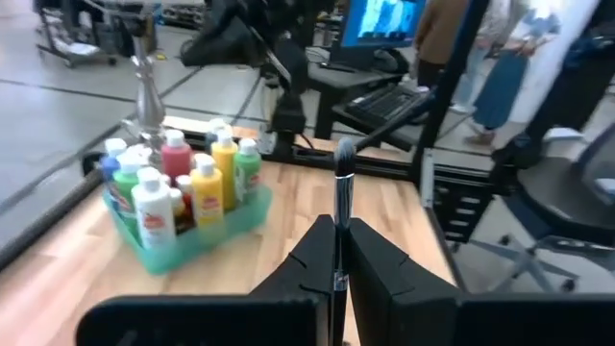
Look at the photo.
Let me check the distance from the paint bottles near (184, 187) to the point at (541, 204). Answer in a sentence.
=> The actual distance between the paint bottles near (184, 187) and the point at (541, 204) is close to 140.6 centimeters.
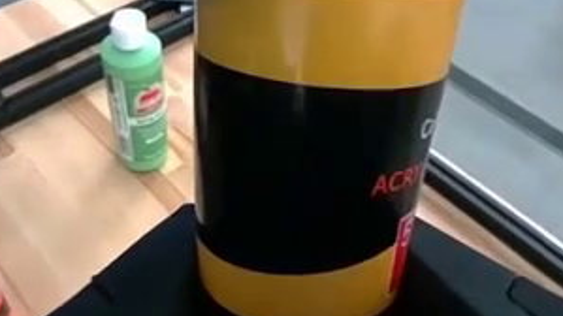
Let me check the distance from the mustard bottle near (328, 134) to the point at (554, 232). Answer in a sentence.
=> The actual distance between the mustard bottle near (328, 134) and the point at (554, 232) is close to 174.0 centimeters.
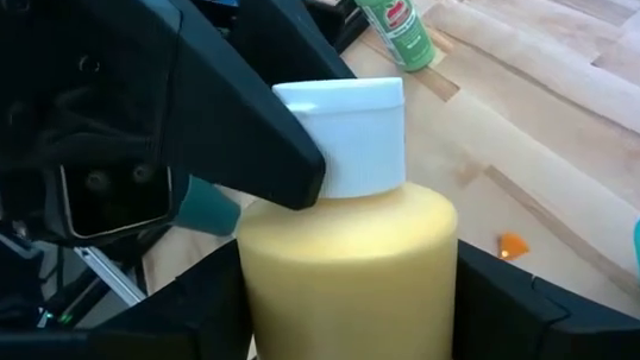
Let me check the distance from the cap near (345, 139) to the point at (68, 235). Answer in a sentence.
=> The actual distance between the cap near (345, 139) and the point at (68, 235) is close to 11.6 centimeters.
